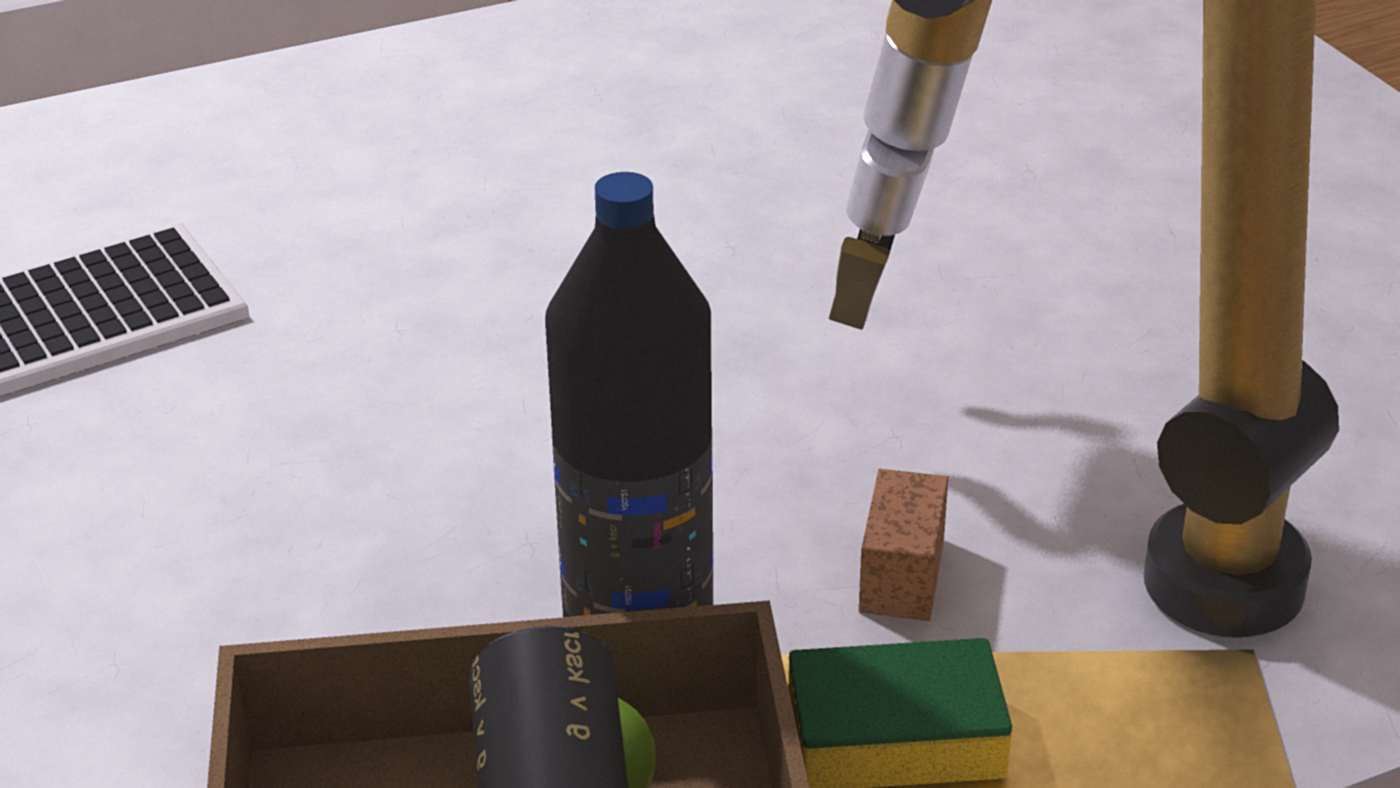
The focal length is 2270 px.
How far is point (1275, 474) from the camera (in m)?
1.259
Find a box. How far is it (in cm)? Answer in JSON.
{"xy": [903, 544], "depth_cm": 132.7}
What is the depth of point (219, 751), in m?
1.159
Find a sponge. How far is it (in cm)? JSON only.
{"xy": [900, 713], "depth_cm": 122.7}
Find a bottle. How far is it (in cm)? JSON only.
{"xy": [631, 416], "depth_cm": 118.1}
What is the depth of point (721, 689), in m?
1.273
